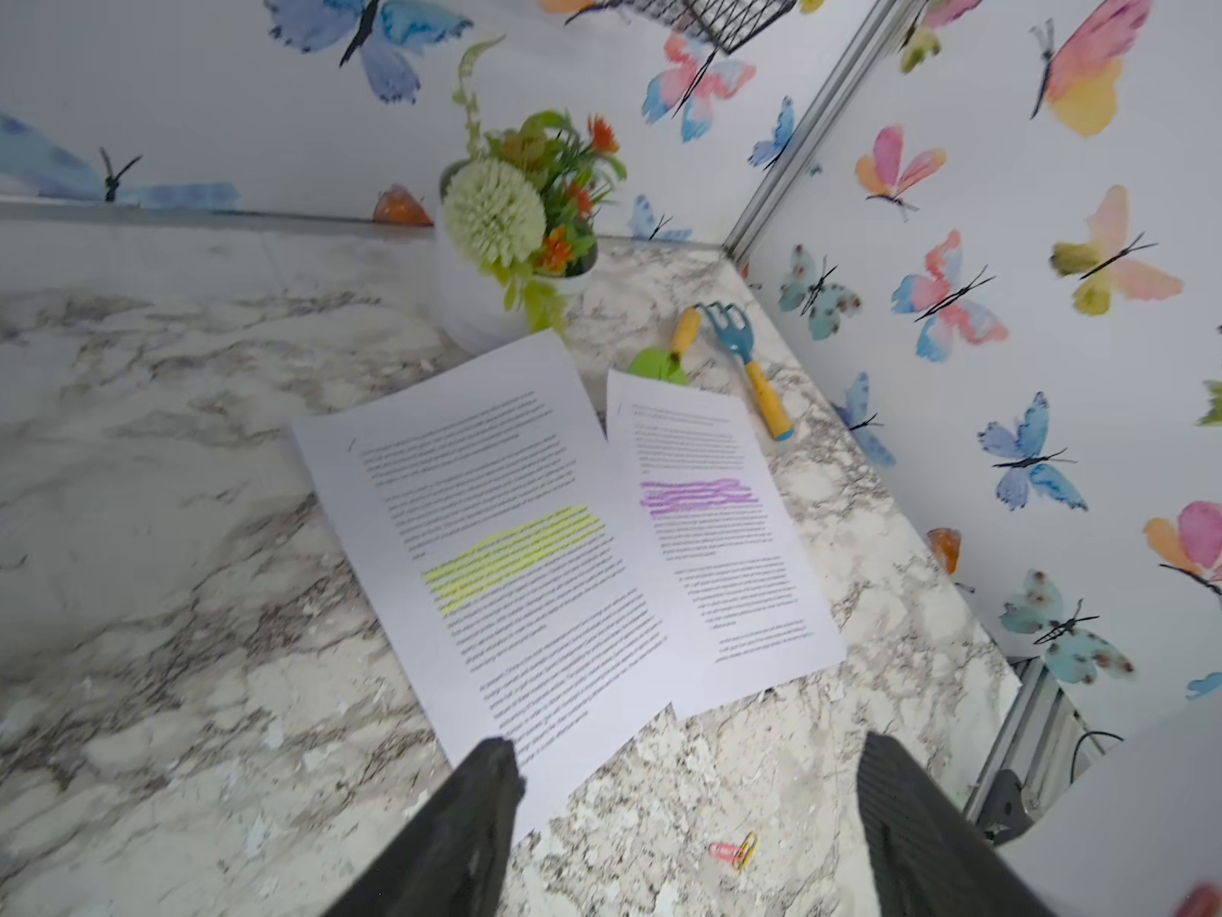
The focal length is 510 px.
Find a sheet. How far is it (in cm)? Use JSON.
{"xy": [683, 441], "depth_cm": 54.8}
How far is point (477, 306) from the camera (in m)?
0.417
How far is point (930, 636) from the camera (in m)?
0.595
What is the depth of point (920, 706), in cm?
53.1
